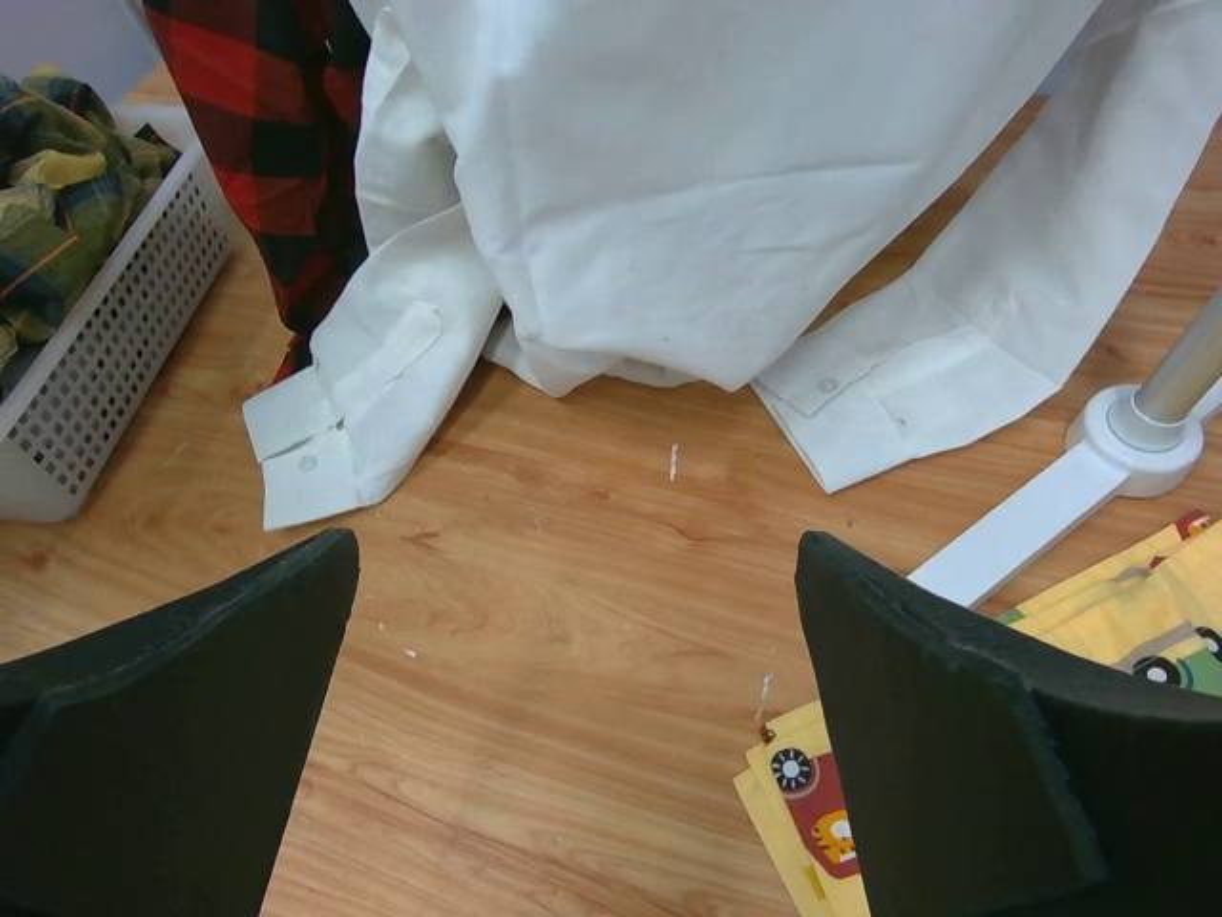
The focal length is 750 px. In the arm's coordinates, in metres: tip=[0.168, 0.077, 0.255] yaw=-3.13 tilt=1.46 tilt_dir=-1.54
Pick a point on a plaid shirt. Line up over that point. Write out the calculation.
Plaid shirt: pixel (270, 71)
Spot straight below the gripper: (665, 785)
Error right in the picture ≈ -0.169 m
Error up in the picture ≈ 0.295 m
Picture right, in the arm's axes = (cos(yaw), sin(yaw)) = (cos(-3.13), sin(-3.13)) = (-1.000, -0.012)
Picture up, in the arm's axes = (-sin(yaw), cos(yaw)) = (0.012, -1.000)
Move = error right · picture right + error up · picture up = -0.169 · (-1.000, -0.012) + 0.295 · (0.012, -1.000) = (0.173, -0.293) m
New position = tip + move = (0.168, 0.077) + (0.173, -0.293) = (0.341, -0.216) m
Distance to move = √(0.173² + (-0.293)²) = 0.340 m
Lined up before moving (within 0.02 m)? 0.340 ≥ 0.02, so no
